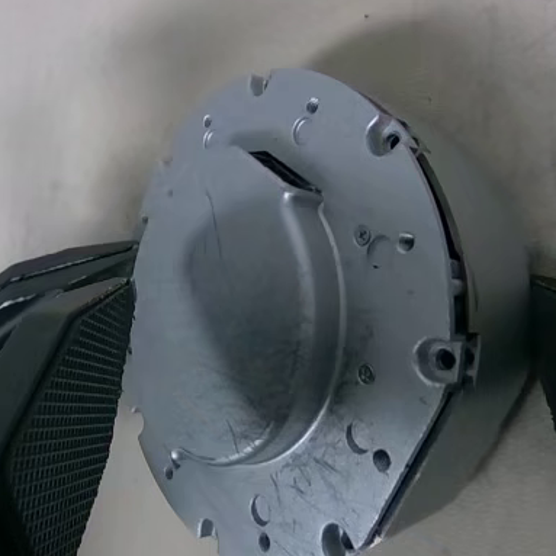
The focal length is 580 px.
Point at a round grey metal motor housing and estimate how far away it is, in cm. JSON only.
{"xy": [328, 365], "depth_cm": 8.9}
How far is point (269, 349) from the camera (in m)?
0.093
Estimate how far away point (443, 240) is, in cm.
7.8
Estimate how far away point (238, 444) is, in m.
0.098
